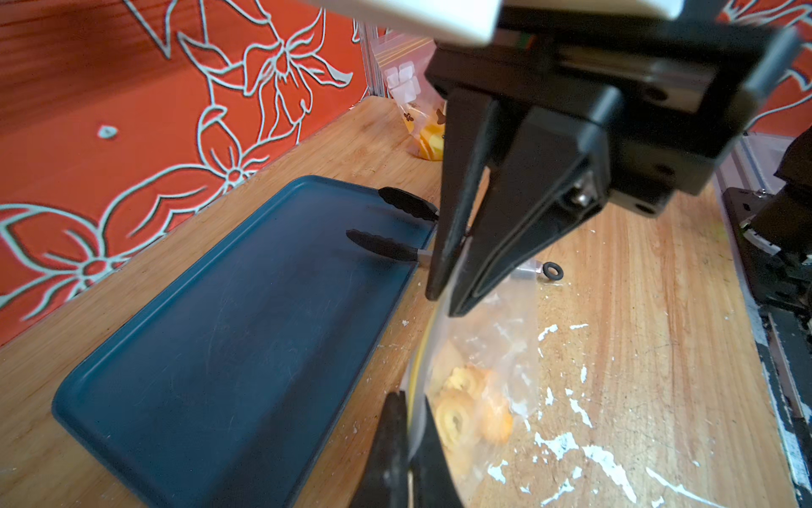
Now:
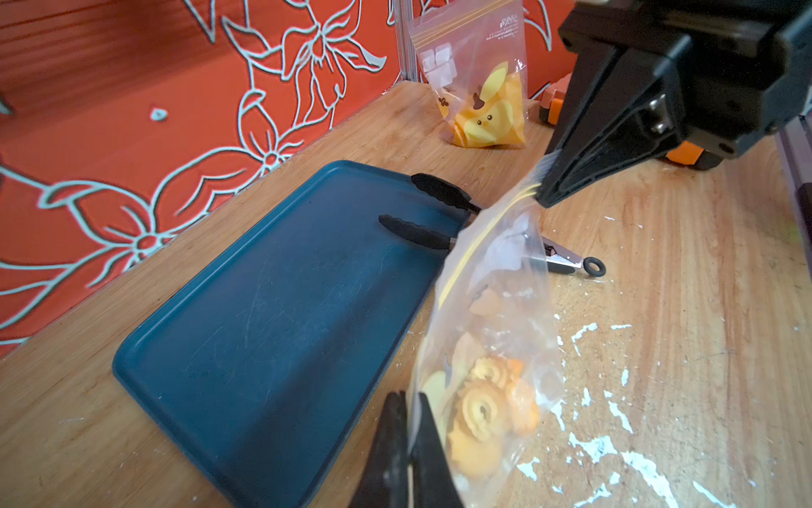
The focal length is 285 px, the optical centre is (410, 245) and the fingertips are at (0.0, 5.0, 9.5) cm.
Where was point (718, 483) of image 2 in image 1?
[667, 466]
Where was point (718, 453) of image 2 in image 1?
[666, 438]
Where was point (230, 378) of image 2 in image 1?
[189, 408]
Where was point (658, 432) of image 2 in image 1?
[614, 423]
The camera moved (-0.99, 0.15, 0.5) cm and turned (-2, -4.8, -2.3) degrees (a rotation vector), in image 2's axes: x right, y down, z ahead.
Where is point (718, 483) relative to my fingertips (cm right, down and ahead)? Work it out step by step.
In image 1: (667, 466)
Lens distortion: small
With the camera's turn undone = (667, 466) rotated by (2, 4.8, 2.3) degrees = (696, 479)
Shift in x = 696 - 718 = -22 px
Pixels from centre = 696 - 410 = 286 px
Depth = (focal length × move right - pixels from centre × move ahead) / shift = (285 × (-0.99) - 286 × 0.5) / (-22) = (-282.15 - 143) / (-22) = -425.15 / (-22) = 19.3 cm
Right of the camera ≈ 20.9 cm
Down from the camera ≈ 15.2 cm
From the fingertips = (right, down, depth) - fingertips = (20.9, 15.2, 19.3) - (0.0, 5.0, 9.5) = (20.9, 10.2, 9.8) cm
Would the fingertips close on that exact spot? no
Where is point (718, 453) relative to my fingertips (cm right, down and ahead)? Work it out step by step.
In image 1: (666, 438)
Lens distortion: small
With the camera's turn undone = (666, 438) rotated by (2, 4.8, 2.3) degrees = (697, 450)
Shift in x = 697 - 718 = -21 px
Pixels from centre = 697 - 410 = 287 px
Depth = (focal length × move right - pixels from centre × move ahead) / shift = (285 × (-0.99) - 287 × 0.5) / (-21) = (-282.15 - 143.5) / (-21) = -425.65 / (-21) = 20.3 cm
Right of the camera ≈ 22.0 cm
Down from the camera ≈ 13.9 cm
From the fingertips = (right, down, depth) - fingertips = (22.0, 13.9, 20.3) - (0.0, 5.0, 9.5) = (22.0, 8.9, 10.8) cm
Would the fingertips close on that exact spot? no
